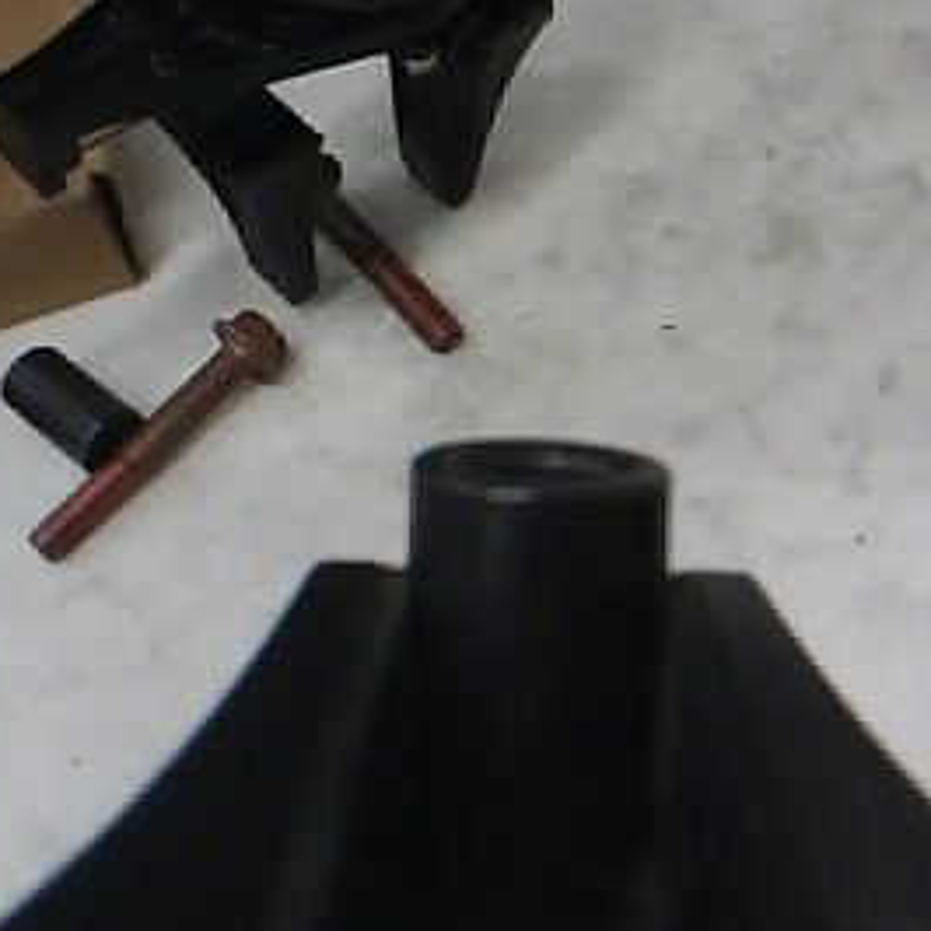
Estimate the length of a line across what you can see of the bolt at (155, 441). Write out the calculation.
Actual span ~ 7.3 cm
Endpoints: (43, 554), (271, 327)
Apparent span = sqrt((271 - 43)**2 + (554 - 327)**2) = 322 px
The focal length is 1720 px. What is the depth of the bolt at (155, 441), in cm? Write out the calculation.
Distance from the camera = focal length * actual span / apparent span = 1720 * 7.3 / 322 = 39.0 cm
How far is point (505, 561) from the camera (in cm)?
10.8
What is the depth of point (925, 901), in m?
0.076
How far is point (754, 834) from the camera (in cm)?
8.4
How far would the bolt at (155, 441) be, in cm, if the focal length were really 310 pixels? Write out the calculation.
Distance from the camera = focal length * actual span / apparent span = 310 * 7.3 / 322 = 7.0 cm
